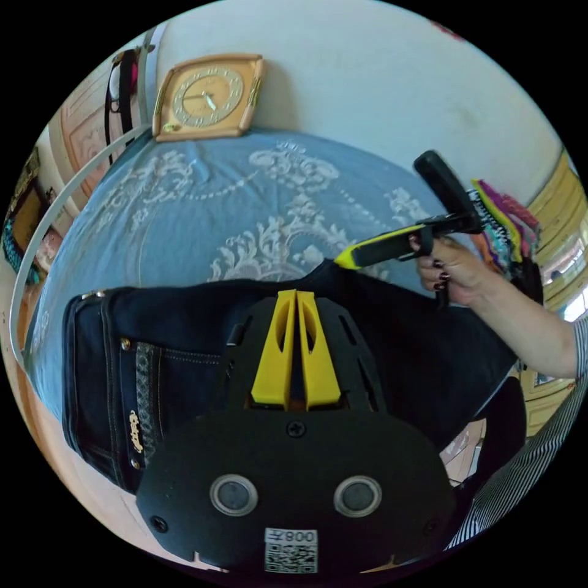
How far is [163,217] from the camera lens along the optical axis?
0.34 metres

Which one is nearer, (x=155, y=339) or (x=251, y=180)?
(x=155, y=339)

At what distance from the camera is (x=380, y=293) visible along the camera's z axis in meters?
0.33

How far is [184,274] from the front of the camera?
11.68 inches

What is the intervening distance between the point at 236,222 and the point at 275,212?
4.06 inches

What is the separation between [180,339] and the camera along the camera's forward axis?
0.21m

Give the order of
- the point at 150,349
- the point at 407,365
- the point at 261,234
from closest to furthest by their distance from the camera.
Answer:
the point at 150,349, the point at 407,365, the point at 261,234

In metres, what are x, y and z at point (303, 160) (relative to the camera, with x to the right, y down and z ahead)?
(0.031, -0.563, 0.567)

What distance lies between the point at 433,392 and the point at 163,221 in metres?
0.76

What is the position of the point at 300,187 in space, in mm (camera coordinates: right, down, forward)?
(15, -355, 481)

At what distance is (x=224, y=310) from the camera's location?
23.9 centimetres

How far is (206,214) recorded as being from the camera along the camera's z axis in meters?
0.37

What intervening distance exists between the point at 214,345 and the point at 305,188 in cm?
51.1

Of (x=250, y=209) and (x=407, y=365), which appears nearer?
(x=407, y=365)

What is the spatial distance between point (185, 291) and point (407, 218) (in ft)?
2.55

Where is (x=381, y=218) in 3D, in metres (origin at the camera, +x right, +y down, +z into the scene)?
(0.296, -0.280, 0.515)

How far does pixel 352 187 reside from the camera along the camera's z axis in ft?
1.83

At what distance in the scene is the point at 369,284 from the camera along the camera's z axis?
0.33 m

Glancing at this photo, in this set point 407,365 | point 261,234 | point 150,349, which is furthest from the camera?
point 261,234

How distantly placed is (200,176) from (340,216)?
1.528 feet

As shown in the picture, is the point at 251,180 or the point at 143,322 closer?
the point at 143,322

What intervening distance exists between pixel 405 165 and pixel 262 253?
1304 millimetres

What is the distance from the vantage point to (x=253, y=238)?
1.196 feet
